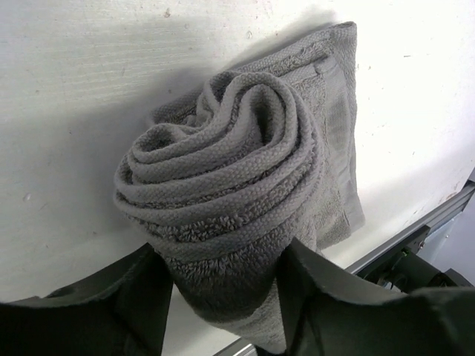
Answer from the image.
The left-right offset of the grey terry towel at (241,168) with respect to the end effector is 0.8 centimetres to the right.
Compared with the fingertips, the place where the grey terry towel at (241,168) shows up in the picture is higher.
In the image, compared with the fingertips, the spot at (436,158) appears higher.
